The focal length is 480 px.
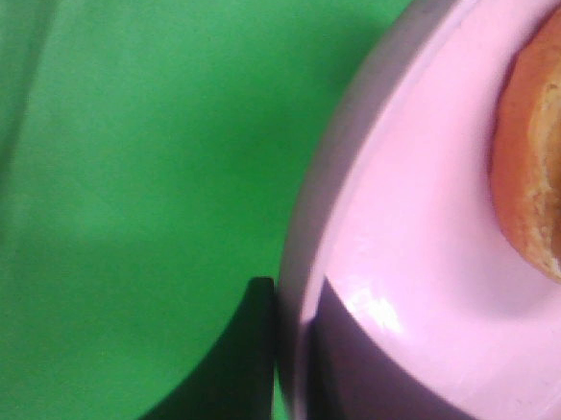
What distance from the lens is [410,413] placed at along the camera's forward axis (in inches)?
2.63

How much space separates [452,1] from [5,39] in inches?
5.89

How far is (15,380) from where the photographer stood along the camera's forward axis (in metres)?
0.202

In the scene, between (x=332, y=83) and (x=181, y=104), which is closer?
(x=181, y=104)

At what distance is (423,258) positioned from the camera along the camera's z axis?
5.22 inches

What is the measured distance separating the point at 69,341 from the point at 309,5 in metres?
0.183

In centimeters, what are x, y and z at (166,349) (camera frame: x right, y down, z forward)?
(-5.6, 6.9, 24.2)

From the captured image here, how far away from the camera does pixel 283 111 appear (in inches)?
9.00

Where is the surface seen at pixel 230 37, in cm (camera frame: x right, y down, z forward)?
(-2.2, -7.4, 20.3)

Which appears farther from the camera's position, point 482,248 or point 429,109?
point 482,248

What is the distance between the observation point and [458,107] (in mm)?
121

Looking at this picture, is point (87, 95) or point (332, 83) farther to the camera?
point (332, 83)

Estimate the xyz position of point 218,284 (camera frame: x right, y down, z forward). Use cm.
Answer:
(-3.1, 3.7, 24.5)

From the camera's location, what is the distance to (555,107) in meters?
0.121

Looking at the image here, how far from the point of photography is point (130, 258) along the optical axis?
8.33 inches

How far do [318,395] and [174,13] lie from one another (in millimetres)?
159

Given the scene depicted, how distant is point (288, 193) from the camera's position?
0.816ft

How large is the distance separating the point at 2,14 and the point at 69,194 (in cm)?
6.7

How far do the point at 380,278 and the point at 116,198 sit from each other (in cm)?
12.1

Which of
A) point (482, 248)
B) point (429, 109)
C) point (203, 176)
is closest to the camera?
point (429, 109)

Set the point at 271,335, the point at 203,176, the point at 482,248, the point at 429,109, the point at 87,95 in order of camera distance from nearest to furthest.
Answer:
the point at 271,335 < the point at 429,109 < the point at 482,248 < the point at 87,95 < the point at 203,176

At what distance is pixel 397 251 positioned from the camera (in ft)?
0.416
